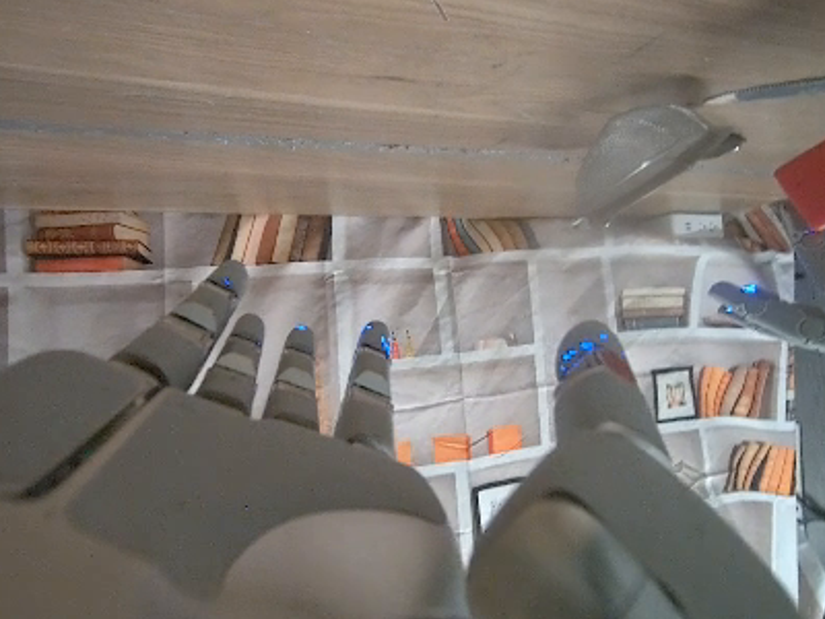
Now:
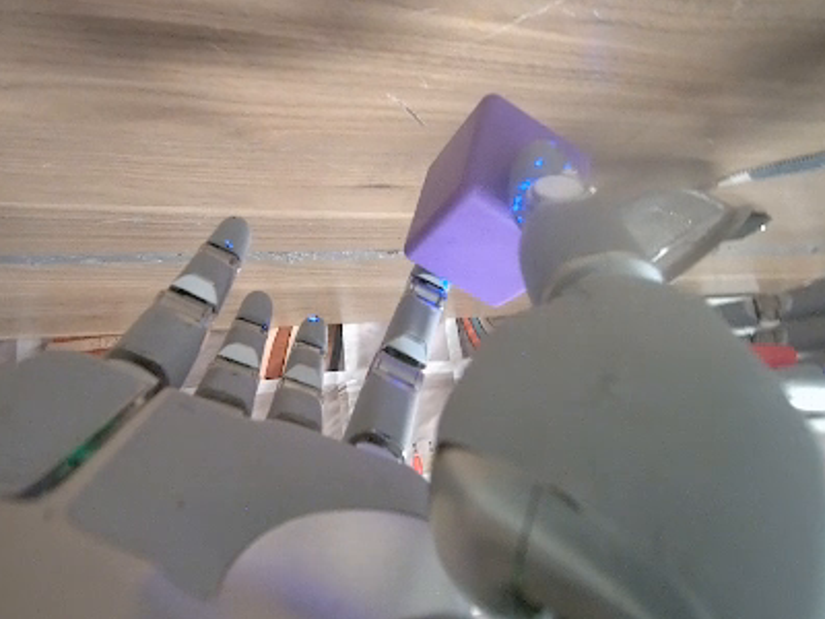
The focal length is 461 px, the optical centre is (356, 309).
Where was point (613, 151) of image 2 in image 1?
[617, 62]
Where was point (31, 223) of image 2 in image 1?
[40, 89]
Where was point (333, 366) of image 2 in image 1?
[322, 252]
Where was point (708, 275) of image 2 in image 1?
[679, 191]
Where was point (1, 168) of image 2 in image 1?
[18, 27]
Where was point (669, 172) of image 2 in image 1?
[664, 87]
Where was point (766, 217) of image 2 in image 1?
[741, 139]
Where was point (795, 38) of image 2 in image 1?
out of view
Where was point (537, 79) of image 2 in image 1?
out of view
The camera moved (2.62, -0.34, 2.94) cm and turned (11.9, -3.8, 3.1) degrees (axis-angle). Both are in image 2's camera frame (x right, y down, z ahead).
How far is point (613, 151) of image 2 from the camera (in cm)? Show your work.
Match in image 1: (617, 62)
Lens distortion: small, but non-square pixels can throw off triangulation
Estimated depth ≈ 31.8 cm
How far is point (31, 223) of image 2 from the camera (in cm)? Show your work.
Match in image 1: (40, 89)
Lens distortion: small, but non-square pixels can throw off triangulation
Estimated depth ≈ 32.0 cm
